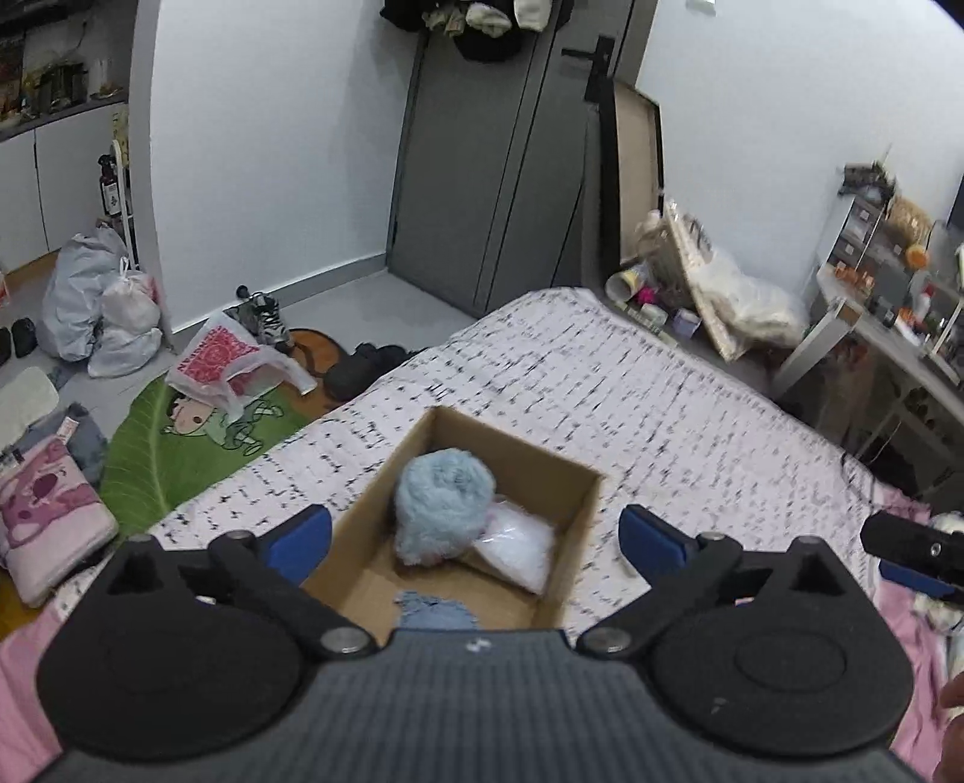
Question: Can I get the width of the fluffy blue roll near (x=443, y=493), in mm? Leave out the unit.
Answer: 69

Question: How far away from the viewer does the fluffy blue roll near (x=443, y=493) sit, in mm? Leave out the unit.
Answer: 332

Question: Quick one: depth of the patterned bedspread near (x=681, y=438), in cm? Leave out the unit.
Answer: 54.1

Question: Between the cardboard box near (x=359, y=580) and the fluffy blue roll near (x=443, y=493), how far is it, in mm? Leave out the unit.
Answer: 102

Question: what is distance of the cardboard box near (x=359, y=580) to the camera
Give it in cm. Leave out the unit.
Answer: 33.3

